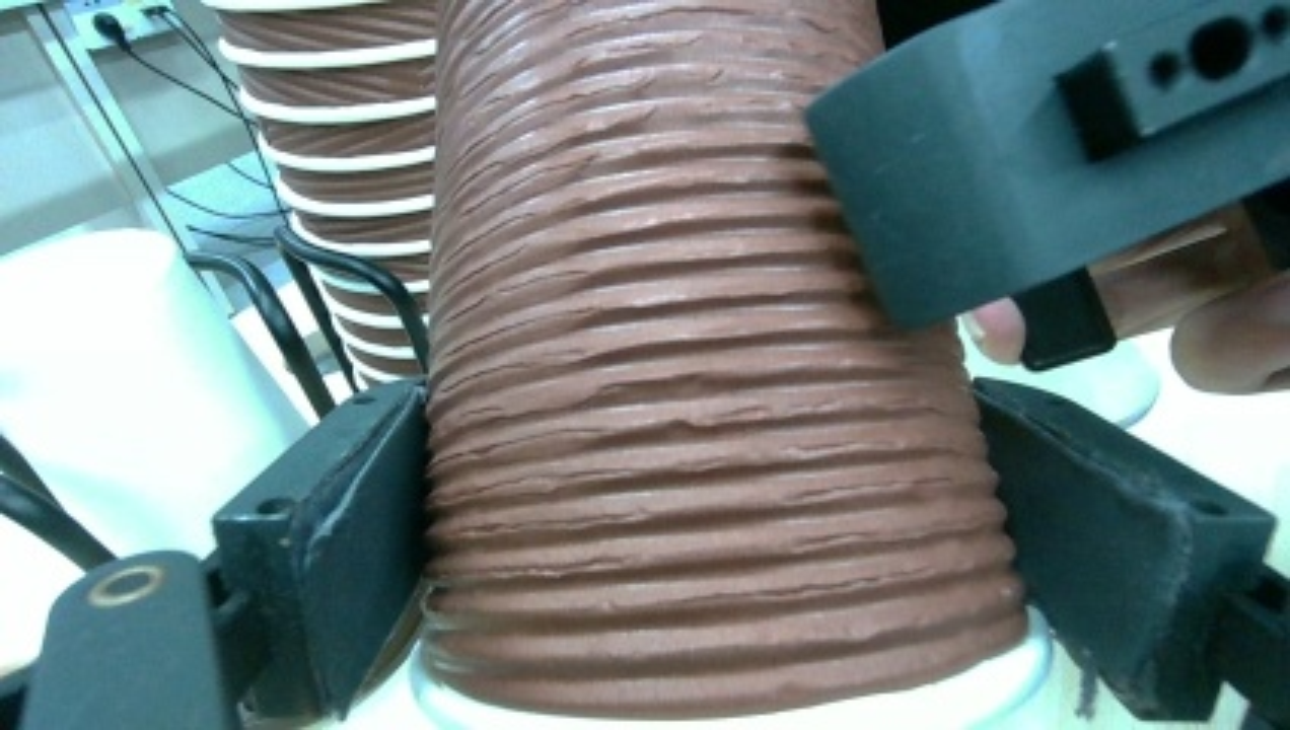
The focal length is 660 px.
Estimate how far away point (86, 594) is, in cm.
5.6
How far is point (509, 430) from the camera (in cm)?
6.9
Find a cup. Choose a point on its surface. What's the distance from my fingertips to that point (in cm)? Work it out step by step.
Where the fingertips would meet: at (701, 410), depth ≈ 11.4 cm
Cup: at (686, 427), depth ≈ 6.1 cm
Ahead = object depth - fingertip depth = 6.1 - 11.4 = -5.3 cm
Right of the fingertips ≈ -0.6 cm
Down from the fingertips ≈ -0.2 cm
Total distance = sqrt(ahead^2 + right^2 + down^2) = sqrt((-5.3)^2 + (-0.6)^2 + (-0.2)^2) = 5.3 cm
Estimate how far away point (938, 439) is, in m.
0.067
